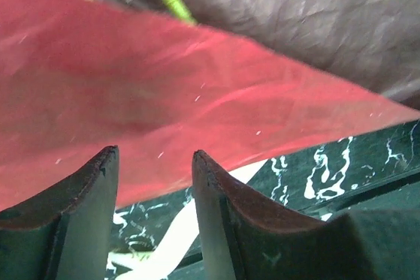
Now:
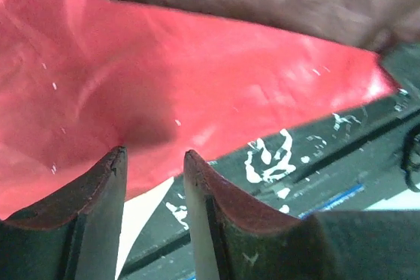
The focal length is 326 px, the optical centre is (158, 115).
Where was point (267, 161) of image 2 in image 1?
[324, 180]
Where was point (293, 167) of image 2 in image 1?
[342, 191]
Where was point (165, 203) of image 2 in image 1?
hidden
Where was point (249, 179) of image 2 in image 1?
[305, 194]
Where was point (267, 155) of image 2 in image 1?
[326, 174]
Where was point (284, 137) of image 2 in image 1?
[344, 160]
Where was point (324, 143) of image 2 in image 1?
[373, 174]
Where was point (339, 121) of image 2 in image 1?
[390, 156]
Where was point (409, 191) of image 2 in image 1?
out of view
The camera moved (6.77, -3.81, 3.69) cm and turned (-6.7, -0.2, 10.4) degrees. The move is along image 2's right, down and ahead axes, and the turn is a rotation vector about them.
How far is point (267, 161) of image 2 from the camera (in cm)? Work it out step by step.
Same point in image 1: (324, 180)
Lens distortion: small
Corrected for the turn = (324, 180) rotated by (6.7, 0.2, -10.4) degrees = (329, 111)
Shift in x = 329 - 267 = 62 px
Pixels from centre = 329 - 158 = 171 px
Depth = (focal length * move right - pixels from centre * move ahead) / shift = (326 * 6.77 - 171 * 3.69) / 62 = (2207.02 - 630.99) / 62 = 1576.03 / 62 = 25.4 cm
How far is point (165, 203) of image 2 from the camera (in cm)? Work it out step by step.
Same point in image 1: hidden, so can't triangulate
Depth by eye: about 23.8 cm
